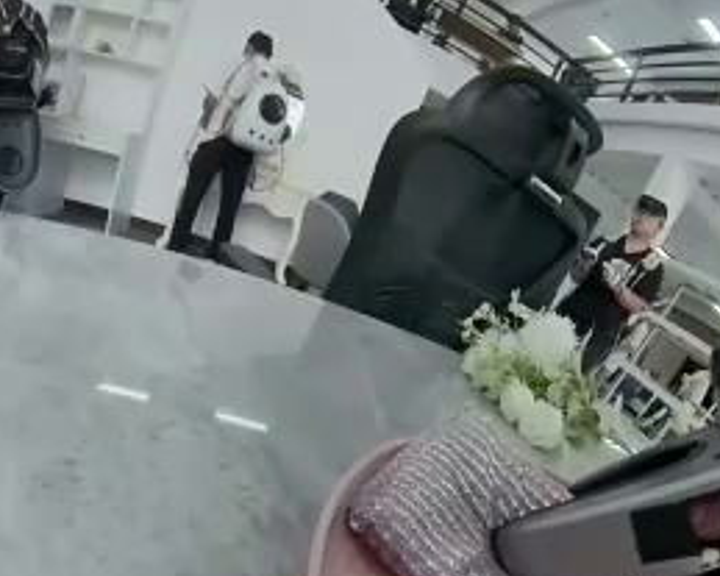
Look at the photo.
[request] Let me know whether the scrubber at column 476, row 538 is farther from the camera than 10 inches.
(A) Yes
(B) No
[reply] (B) No
[request] Which is closer to where the photo was taken from, the spot at pixel column 282, row 471 or the spot at pixel column 198, row 121?
(A) the spot at pixel column 282, row 471
(B) the spot at pixel column 198, row 121
[reply] (A) the spot at pixel column 282, row 471
[request] Kindly provide the distance between the scrubber at column 476, row 538 and the spot at pixel column 421, row 198.
(A) 12 inches
(B) 24 inches
[reply] (B) 24 inches
[request] i need the depth for the spot at pixel column 487, row 235
(A) 15 inches
(B) 31 inches
(C) 63 inches
[reply] (B) 31 inches
[request] Give the 3D distance separating the spot at pixel column 487, row 235 and the spot at pixel column 282, row 471.
(A) 27 inches
(B) 14 inches
[reply] (A) 27 inches
